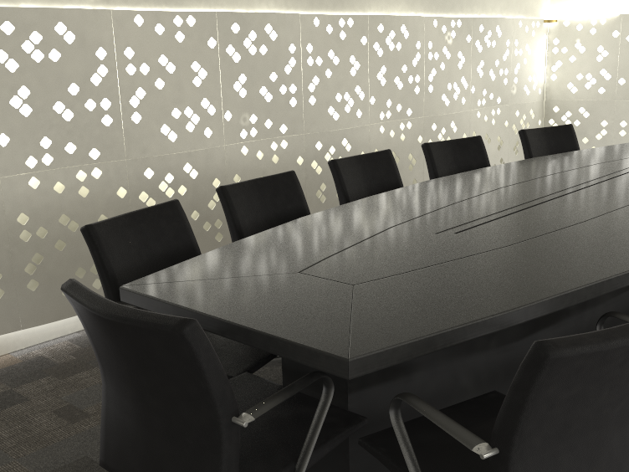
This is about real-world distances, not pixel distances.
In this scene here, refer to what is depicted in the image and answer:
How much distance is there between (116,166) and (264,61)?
104 cm

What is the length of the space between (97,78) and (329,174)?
62.7 inches

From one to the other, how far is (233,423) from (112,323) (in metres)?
0.29

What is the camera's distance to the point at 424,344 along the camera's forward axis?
1425mm

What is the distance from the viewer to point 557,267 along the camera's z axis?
1.85 m

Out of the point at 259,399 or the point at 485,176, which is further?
the point at 485,176

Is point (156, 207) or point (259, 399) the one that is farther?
point (156, 207)

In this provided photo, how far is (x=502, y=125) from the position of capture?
5908 millimetres

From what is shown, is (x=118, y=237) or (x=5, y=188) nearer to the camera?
(x=118, y=237)

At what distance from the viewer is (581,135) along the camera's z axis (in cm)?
620

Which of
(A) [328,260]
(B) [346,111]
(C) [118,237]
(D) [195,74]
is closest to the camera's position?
(A) [328,260]

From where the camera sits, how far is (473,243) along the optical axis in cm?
211

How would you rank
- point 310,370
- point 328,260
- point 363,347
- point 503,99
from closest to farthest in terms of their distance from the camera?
point 363,347
point 310,370
point 328,260
point 503,99

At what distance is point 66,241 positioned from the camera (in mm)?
3221

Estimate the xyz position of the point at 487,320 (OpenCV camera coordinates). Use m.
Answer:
(0.35, 0.17, 1.51)

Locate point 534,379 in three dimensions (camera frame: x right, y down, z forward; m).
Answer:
(0.34, 0.22, 1.13)

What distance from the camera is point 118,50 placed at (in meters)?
3.29

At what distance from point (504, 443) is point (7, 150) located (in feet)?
8.03

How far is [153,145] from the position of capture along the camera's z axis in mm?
3474

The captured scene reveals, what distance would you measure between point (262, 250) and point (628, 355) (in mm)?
1128

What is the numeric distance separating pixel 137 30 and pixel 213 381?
2.45 m

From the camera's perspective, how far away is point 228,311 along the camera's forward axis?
1596 millimetres

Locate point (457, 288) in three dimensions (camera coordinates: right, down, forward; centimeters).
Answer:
(33, 12, 171)
